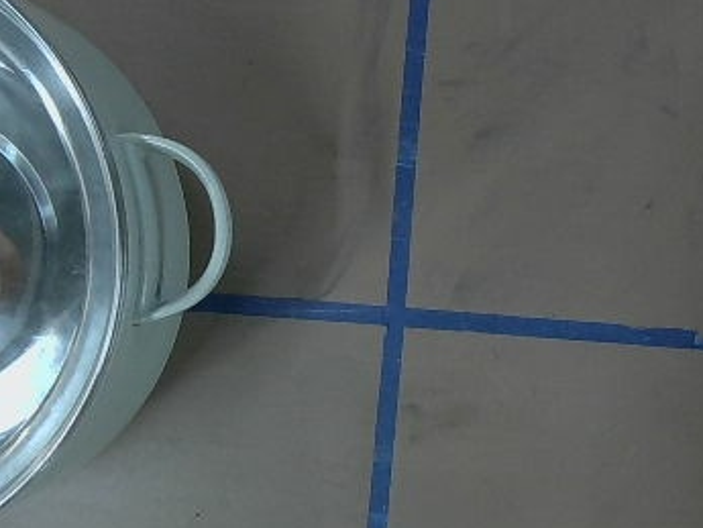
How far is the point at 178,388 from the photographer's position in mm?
482

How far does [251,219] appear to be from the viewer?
1.575ft

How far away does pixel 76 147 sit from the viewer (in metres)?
0.351

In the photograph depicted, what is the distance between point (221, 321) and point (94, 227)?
0.137 m

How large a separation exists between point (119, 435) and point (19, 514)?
66 mm

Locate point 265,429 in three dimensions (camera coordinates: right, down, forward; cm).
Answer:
(-4.4, 8.5, 48.2)

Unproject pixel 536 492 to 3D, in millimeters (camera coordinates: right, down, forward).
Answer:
(95, 118, 480)

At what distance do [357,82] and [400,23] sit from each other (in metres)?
0.037

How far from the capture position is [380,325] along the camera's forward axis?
1.575 feet

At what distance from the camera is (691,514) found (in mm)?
479

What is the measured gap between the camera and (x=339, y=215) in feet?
1.573

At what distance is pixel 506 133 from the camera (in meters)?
0.477

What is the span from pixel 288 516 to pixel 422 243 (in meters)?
0.156

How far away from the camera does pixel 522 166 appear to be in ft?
1.567

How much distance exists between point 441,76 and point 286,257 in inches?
4.75

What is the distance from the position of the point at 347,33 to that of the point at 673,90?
0.549 feet

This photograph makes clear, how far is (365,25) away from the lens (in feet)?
1.566

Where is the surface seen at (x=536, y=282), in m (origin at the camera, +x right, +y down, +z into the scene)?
(0.095, 0.009, 0.479)
